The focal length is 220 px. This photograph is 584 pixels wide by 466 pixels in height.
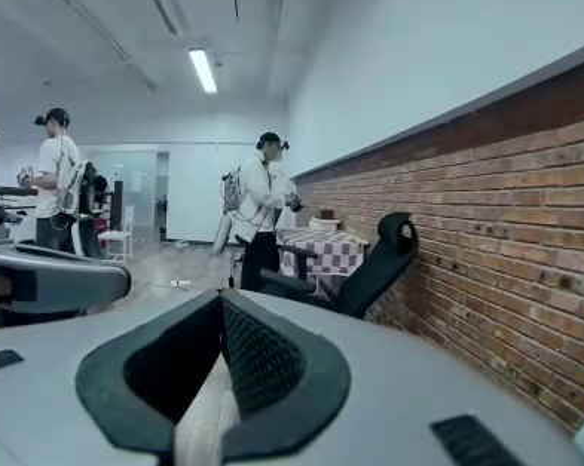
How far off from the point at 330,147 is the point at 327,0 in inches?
60.20

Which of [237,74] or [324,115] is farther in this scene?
[237,74]

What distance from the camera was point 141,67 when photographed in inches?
103.69

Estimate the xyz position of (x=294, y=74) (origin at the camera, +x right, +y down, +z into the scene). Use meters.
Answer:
(0.198, -2.574, 3.204)

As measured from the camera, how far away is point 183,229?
420.4cm

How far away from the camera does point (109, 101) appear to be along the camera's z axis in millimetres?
3072

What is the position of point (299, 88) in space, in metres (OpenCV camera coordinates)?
(0.235, -2.215, 3.103)

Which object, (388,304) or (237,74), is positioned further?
(237,74)

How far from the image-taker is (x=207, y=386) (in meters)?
1.163

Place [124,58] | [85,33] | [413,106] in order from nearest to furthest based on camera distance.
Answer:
[413,106] → [85,33] → [124,58]

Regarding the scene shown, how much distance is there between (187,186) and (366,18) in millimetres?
3971

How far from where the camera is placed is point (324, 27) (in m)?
1.802

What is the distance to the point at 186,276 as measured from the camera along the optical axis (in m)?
2.691

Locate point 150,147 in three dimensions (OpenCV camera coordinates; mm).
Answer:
(-2896, -1726, 3781)

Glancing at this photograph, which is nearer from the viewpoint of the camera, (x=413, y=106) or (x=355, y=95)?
(x=413, y=106)

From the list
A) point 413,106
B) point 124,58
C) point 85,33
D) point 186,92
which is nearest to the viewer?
point 413,106

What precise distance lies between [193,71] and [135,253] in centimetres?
351.3

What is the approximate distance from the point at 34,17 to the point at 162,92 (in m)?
2.797

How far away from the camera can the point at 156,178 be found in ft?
13.458

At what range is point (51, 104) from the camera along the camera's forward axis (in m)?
2.497

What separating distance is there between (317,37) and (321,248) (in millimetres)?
2347

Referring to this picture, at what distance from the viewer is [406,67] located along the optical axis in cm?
97.6

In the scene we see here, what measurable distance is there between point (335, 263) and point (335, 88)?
1.555m
